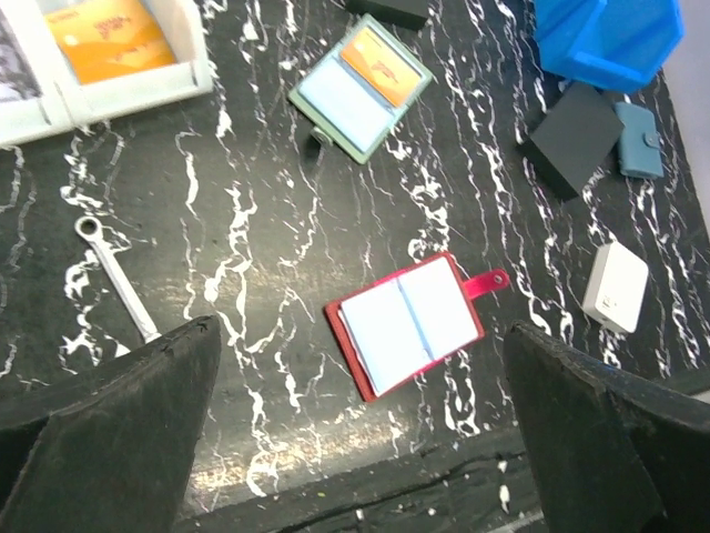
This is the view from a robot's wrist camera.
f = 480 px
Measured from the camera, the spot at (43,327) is 378 millimetres away.
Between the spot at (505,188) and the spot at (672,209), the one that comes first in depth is the spot at (505,188).
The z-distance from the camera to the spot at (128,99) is 401 millimetres.
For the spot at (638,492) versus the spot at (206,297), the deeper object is the spot at (206,297).
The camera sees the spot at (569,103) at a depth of 626 millimetres.
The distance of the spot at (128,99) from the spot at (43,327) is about 195 millimetres.
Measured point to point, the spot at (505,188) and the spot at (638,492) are 547 millimetres apart.
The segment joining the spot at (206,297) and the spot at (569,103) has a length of 520 millimetres.
